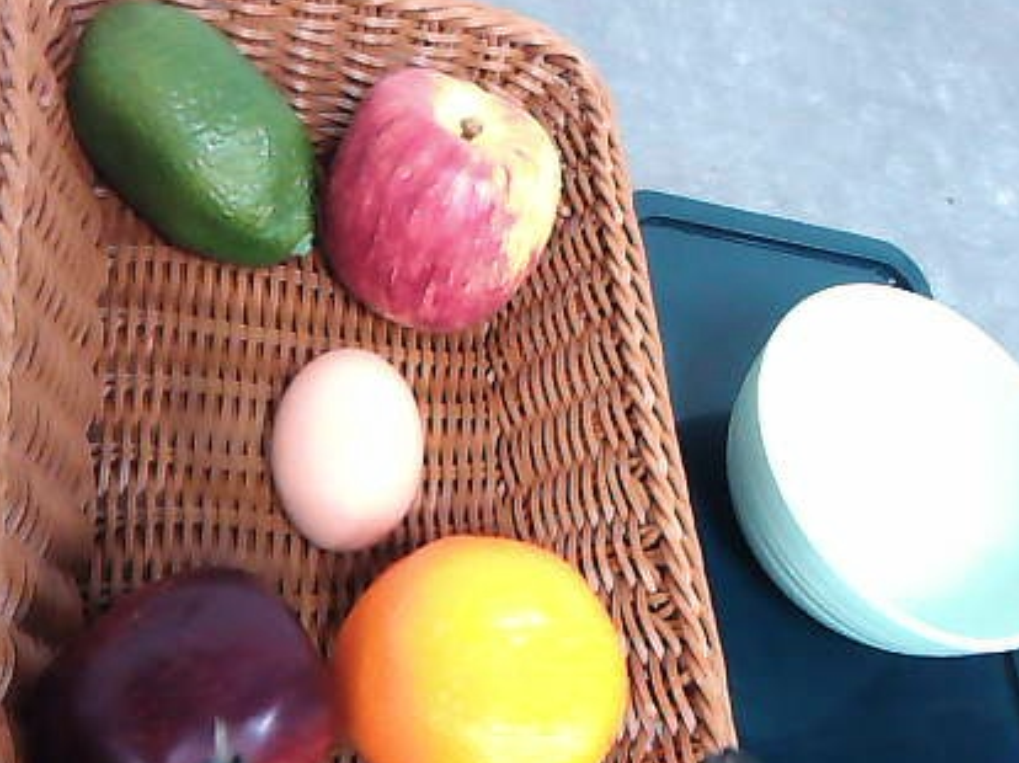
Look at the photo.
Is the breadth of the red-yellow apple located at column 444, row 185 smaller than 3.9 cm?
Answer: No
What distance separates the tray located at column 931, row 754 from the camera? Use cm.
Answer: 40.9 cm
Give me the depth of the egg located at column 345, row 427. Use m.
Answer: 0.310 m
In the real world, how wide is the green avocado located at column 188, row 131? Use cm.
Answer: 5.4 cm
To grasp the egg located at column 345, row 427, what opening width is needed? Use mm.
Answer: 42 mm
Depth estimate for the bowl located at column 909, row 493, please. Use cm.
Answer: 44.0 cm
